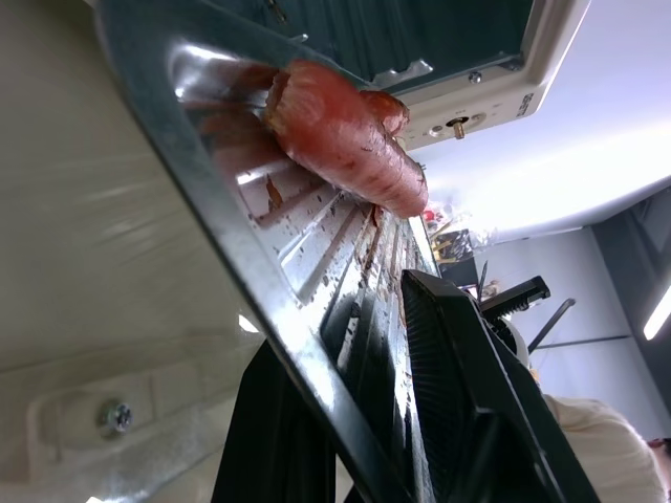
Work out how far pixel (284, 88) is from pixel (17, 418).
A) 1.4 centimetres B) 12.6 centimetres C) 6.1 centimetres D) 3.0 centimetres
B) 12.6 centimetres
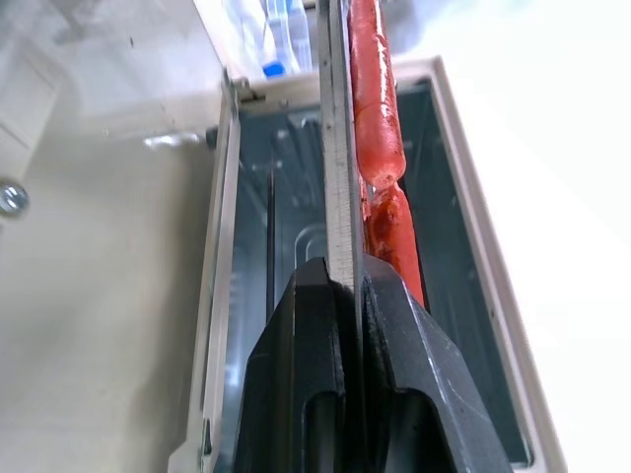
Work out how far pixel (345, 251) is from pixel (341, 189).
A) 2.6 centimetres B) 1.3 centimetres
B) 1.3 centimetres
